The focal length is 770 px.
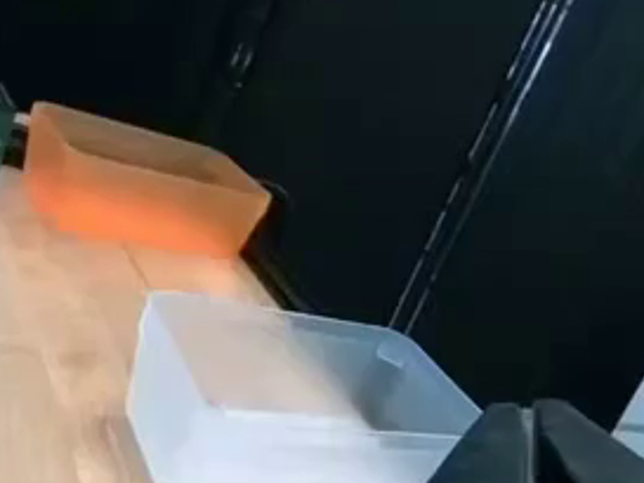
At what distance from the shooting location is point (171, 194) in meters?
0.665

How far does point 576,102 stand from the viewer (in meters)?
1.630

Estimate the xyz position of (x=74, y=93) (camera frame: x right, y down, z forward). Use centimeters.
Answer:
(-44.0, -26.6, 149.0)

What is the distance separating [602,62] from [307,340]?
135.5cm

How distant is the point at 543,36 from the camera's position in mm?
1539

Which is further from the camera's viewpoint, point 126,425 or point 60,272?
point 60,272

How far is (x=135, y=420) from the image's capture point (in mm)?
411

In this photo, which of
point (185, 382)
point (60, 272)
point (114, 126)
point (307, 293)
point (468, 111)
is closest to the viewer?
point (185, 382)

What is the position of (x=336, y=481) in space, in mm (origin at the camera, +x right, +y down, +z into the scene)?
(7, 121, 379)

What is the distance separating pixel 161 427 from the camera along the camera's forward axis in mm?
385

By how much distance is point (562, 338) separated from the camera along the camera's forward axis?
1.971 metres

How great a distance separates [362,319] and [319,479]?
4.437 feet

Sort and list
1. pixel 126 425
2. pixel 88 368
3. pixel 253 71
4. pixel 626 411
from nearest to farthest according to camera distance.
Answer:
pixel 126 425
pixel 88 368
pixel 253 71
pixel 626 411

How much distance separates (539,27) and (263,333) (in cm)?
126.2

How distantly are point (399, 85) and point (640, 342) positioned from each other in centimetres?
162.5

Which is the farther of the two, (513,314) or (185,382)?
(513,314)

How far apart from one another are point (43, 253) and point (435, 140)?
3.661ft

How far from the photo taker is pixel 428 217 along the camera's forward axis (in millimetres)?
1655

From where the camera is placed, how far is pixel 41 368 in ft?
1.424

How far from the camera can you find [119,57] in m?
1.458

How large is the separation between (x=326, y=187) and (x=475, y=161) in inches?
12.91

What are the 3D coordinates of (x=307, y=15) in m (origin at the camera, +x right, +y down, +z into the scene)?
(-0.019, -0.399, 1.404)

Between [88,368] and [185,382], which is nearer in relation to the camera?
[185,382]
